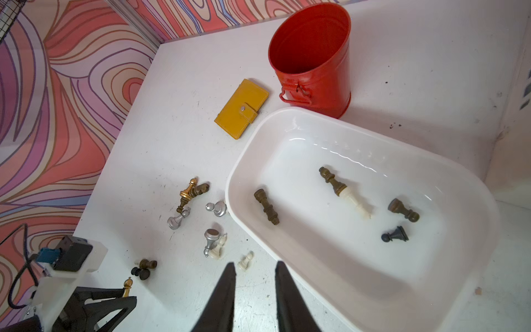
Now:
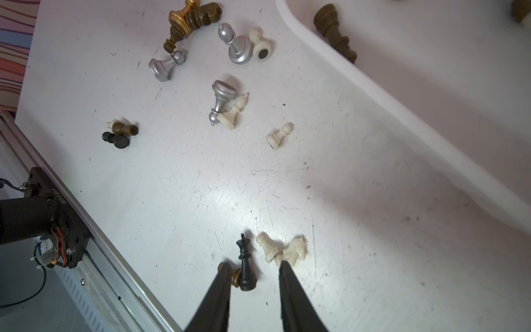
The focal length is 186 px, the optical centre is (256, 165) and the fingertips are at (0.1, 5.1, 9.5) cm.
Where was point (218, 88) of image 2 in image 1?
[207, 236]
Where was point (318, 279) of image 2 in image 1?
out of view
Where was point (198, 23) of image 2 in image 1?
[196, 194]
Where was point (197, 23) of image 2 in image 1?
[195, 194]
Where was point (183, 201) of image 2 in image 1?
[187, 319]
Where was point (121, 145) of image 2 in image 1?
[144, 277]
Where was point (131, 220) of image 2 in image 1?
out of view
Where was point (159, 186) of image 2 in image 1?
[170, 309]
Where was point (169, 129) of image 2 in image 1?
[178, 261]
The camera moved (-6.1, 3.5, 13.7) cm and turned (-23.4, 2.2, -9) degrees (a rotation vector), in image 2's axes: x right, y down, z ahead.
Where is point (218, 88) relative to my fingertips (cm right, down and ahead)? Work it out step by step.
Match in image 1: (207, 236)
Lens distortion: small, but non-square pixels can throw off triangulation
Estimated depth ~ 18.4 cm
Right of the camera ~ -3.8 cm
Down from the camera ~ -7.1 cm
From the fingertips = (right, down, depth) - fingertips = (-3.8, -7.1, 18.4) - (0.1, 5.1, 9.5) = (-3.9, -12.2, 8.9) cm
Between the fingers? no
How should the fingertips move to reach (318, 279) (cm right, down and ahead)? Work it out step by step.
Match in image 1: out of view, so can't triangulate
Estimated depth ~ 16.7 cm
Right of the camera ~ 5.6 cm
Down from the camera ~ 9.6 cm
From the fingertips = (right, down, depth) - fingertips = (5.6, 9.6, 16.7) - (0.1, 5.1, 9.5) = (5.5, 4.5, 7.2) cm
Between the fingers? no
